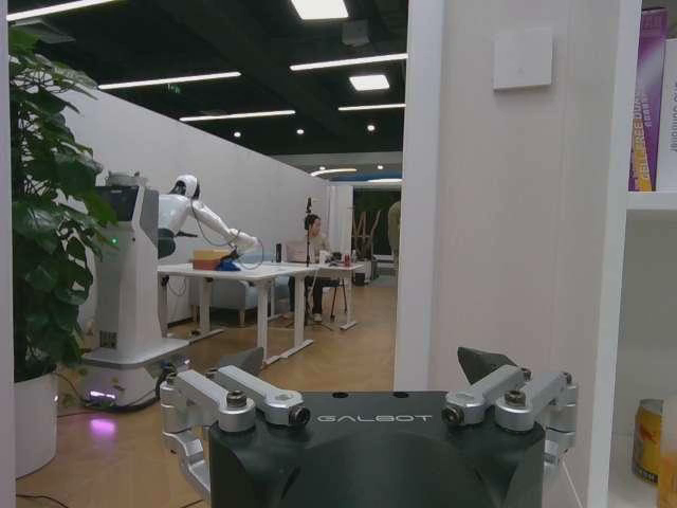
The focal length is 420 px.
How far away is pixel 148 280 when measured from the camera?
8.095ft

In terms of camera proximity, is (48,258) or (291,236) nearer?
(48,258)

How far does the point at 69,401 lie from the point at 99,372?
321mm

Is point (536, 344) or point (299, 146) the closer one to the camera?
point (536, 344)

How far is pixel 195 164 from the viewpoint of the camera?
15.370 ft

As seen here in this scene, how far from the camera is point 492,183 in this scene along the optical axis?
2.297 feet

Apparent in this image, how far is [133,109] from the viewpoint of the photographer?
3925mm

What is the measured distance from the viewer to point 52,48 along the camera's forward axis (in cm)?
651.3

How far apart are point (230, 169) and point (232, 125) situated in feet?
8.634

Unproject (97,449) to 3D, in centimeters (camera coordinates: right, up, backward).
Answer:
(-114.7, -91.0, -196.6)

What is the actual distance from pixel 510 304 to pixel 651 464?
277 mm

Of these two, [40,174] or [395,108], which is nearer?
[40,174]

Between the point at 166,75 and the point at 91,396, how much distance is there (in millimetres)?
5993

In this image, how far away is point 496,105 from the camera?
2.267ft

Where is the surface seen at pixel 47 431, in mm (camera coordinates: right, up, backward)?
(-1283, -762, -1817)

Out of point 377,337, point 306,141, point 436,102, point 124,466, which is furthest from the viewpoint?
point 306,141

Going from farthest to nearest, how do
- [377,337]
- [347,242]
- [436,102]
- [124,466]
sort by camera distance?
[347,242] > [377,337] > [124,466] > [436,102]

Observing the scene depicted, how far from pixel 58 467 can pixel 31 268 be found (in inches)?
34.99

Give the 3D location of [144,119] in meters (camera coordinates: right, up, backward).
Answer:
(-1.901, 1.357, -4.051)

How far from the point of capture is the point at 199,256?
3239mm

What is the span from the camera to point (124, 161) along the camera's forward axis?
3829 millimetres

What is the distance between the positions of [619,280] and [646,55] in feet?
0.834

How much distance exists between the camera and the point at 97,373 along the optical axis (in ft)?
7.749
